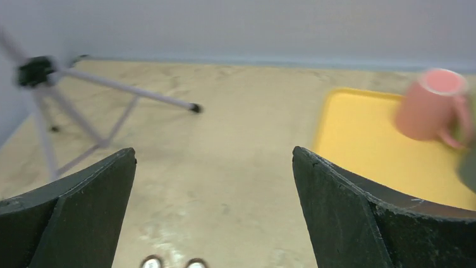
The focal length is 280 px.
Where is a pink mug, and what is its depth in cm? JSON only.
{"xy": [433, 107], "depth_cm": 41.1}
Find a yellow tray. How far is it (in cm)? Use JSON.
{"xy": [411, 165], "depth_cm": 44.3}
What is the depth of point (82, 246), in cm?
8.9
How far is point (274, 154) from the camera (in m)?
0.515
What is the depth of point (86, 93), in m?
0.764
